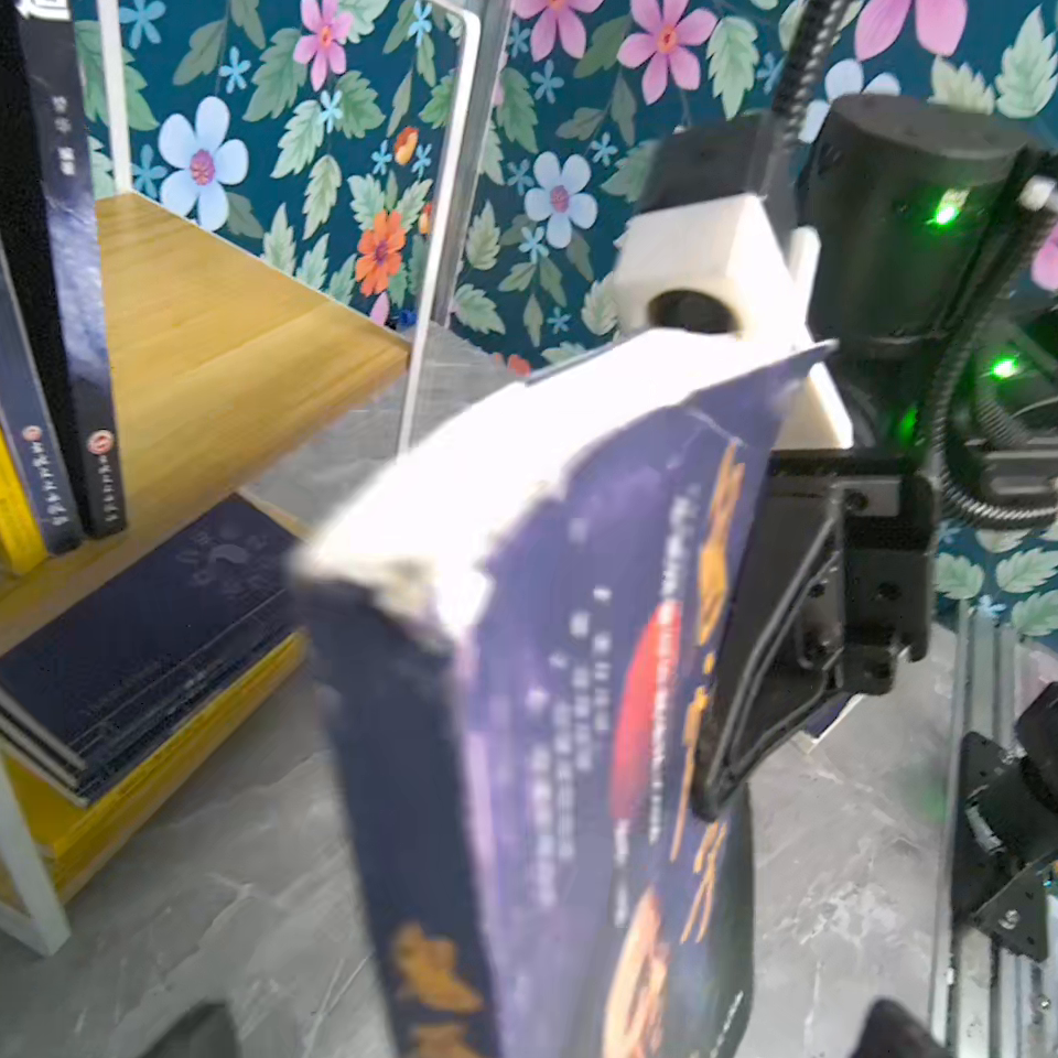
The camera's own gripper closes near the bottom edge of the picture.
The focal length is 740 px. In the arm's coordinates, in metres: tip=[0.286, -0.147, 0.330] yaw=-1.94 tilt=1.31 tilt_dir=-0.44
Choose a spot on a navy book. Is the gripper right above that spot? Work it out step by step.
Navy book: at (591, 925)
Going straight down, the gripper lands at: (541, 1056)
Offset right in the image ≈ 0.009 m
Offset up in the image ≈ 0.019 m
Image right, in the arm's axes = (cos(yaw), sin(yaw)) = (cos(-1.94), sin(-1.94)) = (-0.361, -0.933)
Image up, in the arm's axes = (-sin(yaw), cos(yaw)) = (0.933, -0.361)
Move = offset right · image right + offset up · image up = 0.009 · (-0.361, -0.933) + 0.019 · (0.933, -0.361) = (0.014, -0.015) m
Target = tip + move = (0.286, -0.147) + (0.014, -0.015) = (0.300, -0.162) m
Distance to move = √(0.014² + (-0.015)²) = 0.021 m
Lined up (within 0.02 m)? 0.021 ≥ 0.02, so no
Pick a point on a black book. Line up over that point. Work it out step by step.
Black book: at (3, 15)
Going straight down, the gripper lands at: (541, 1056)
Offset right in the image ≈ -0.138 m
Offset up in the image ≈ 0.173 m
Image right, in the arm's axes = (cos(yaw), sin(yaw)) = (cos(-1.94), sin(-1.94)) = (-0.361, -0.933)
Image up, in the arm's axes = (-sin(yaw), cos(yaw)) = (0.933, -0.361)
Move = offset right · image right + offset up · image up = -0.138 · (-0.361, -0.933) + 0.173 · (0.933, -0.361) = (0.211, 0.066) m
Target = tip + move = (0.286, -0.147) + (0.211, 0.066) = (0.497, -0.081) m
Distance to move = √(0.211² + 0.066²) = 0.221 m
Lined up before the move (within 0.02 m)? 0.221 ≥ 0.02, so no
